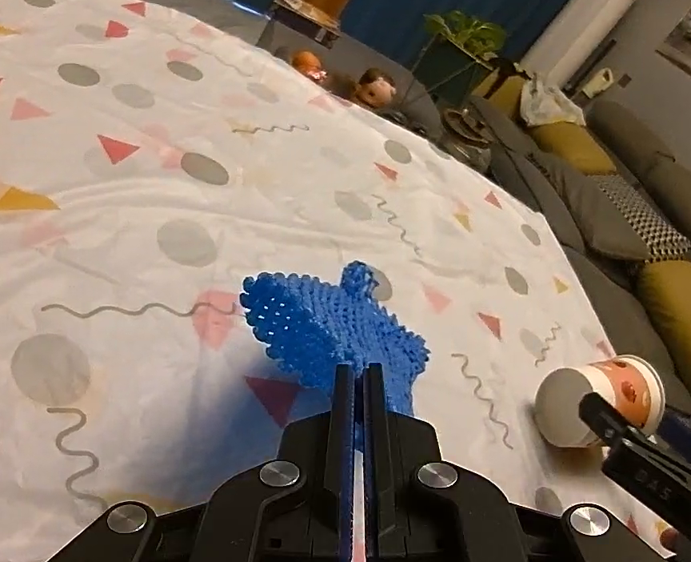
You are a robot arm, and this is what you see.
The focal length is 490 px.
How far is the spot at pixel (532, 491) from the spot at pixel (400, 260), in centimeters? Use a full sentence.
The spot at pixel (400, 260) lies at a distance from the spot at pixel (532, 491) of about 18.2 cm.

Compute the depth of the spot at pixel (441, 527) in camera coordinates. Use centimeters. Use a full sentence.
From the viewpoint of this photo, the spot at pixel (441, 527) is 7.3 cm away.

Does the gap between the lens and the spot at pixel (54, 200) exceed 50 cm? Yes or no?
No.

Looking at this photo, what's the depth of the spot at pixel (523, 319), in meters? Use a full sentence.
The distance from the camera to the spot at pixel (523, 319) is 0.396 m.

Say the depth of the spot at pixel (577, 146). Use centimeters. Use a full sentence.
The camera is separated from the spot at pixel (577, 146) by 228.8 cm.

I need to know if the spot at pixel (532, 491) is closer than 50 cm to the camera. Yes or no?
Yes.

